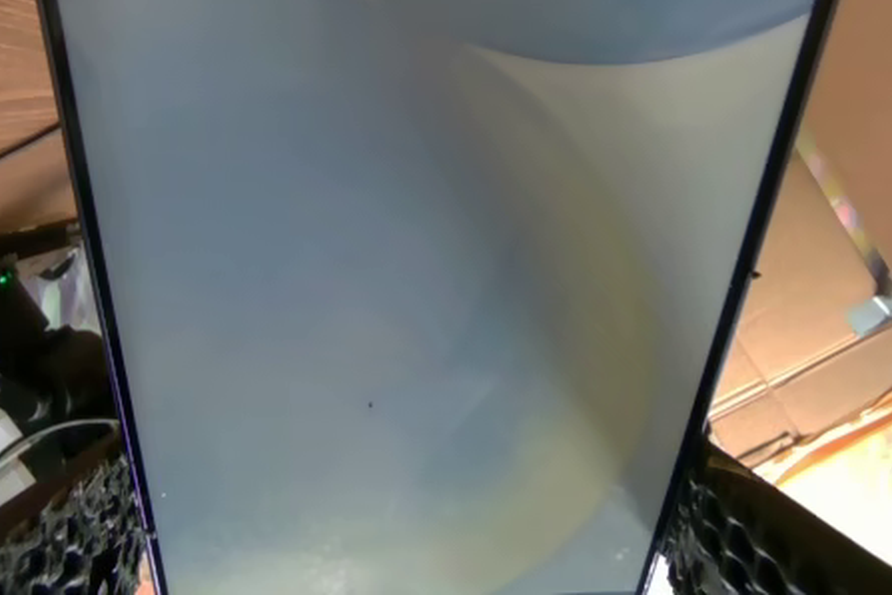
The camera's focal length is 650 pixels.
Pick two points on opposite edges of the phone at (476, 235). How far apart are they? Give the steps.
Physical size ≈ 7.4 cm
Edges: (86, 235), (761, 235)
Apparent size = 761 - 86 = 675 px
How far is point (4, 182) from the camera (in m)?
0.452
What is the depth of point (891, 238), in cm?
84.9
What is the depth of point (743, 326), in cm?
99.0
